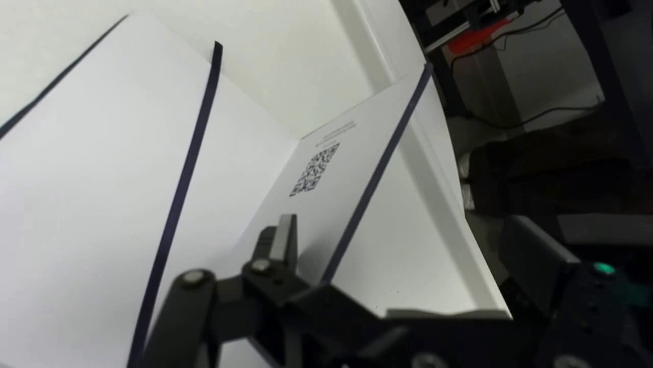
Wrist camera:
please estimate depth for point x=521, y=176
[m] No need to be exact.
1.38 m

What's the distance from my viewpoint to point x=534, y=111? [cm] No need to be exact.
164 cm

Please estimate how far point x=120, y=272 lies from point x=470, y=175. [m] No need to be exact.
1.48 m

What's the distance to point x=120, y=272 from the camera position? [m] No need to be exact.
0.22 m

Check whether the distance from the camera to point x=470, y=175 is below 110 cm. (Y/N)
N

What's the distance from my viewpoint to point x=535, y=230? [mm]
141 mm

